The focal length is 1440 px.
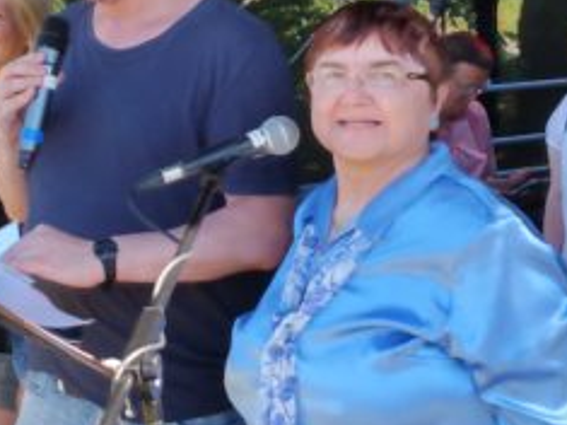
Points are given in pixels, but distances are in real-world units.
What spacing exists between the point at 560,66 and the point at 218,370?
5753mm

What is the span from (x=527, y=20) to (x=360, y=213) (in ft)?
19.4

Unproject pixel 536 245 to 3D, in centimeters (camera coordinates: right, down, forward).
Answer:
(29, 4, 171)

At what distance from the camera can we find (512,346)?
1671 millimetres

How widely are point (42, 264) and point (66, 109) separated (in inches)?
13.3

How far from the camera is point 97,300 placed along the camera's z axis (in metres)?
2.09

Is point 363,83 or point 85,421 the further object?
point 85,421

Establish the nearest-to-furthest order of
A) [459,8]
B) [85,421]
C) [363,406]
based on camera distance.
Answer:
[363,406]
[85,421]
[459,8]

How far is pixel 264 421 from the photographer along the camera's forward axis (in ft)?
5.84

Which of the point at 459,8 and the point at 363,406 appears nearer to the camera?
the point at 363,406

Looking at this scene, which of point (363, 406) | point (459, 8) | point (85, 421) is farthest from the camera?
point (459, 8)

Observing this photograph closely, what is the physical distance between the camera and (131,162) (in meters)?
2.00

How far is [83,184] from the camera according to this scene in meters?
2.04

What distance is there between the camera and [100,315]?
209 cm

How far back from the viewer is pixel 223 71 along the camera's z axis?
1.96 meters

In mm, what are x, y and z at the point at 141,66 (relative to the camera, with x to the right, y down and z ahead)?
(-200, -205, 2008)

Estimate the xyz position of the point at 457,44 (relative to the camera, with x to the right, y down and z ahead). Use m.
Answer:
(0.50, -0.49, 4.26)

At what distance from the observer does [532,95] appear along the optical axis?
24.5 ft

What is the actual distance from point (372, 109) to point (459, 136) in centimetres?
264

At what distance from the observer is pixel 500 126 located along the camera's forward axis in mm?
7489

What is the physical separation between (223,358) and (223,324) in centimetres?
5

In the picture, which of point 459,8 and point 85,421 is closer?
point 85,421

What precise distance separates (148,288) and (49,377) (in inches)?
8.9
